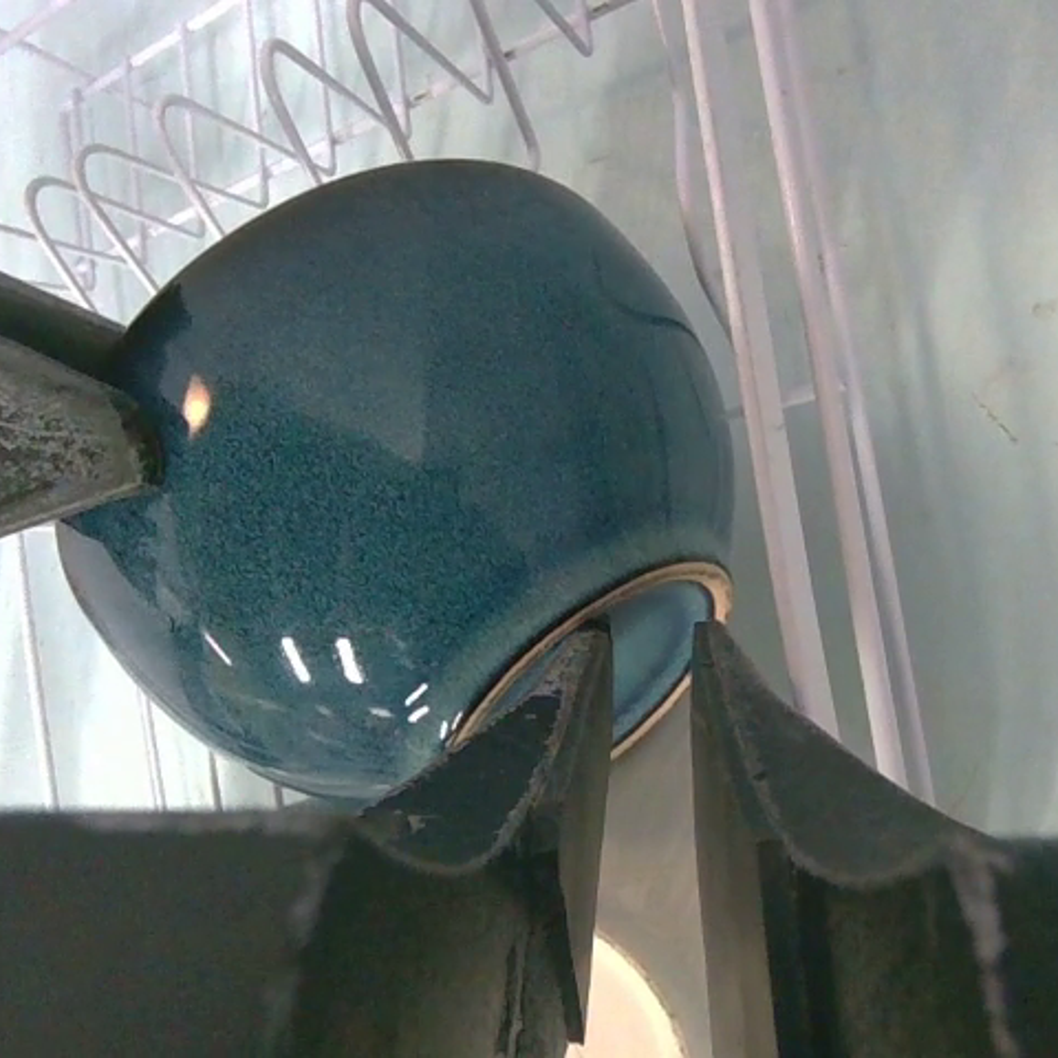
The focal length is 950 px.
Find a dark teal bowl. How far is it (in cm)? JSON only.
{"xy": [419, 380], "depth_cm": 13.9}
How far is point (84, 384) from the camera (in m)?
0.126
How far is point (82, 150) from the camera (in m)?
0.365
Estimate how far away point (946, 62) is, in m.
0.219
